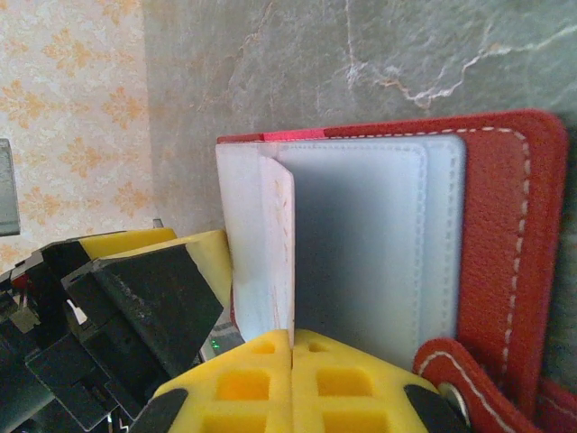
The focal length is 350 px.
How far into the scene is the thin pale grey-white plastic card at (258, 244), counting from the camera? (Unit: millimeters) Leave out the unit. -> 144
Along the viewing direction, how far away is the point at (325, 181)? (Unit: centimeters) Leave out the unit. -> 9.5
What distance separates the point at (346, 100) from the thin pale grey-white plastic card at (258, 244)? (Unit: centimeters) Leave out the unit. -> 7.2
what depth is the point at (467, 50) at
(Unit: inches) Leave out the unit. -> 2.4
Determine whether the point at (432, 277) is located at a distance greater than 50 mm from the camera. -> Yep
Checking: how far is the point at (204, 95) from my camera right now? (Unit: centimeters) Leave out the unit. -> 22.2
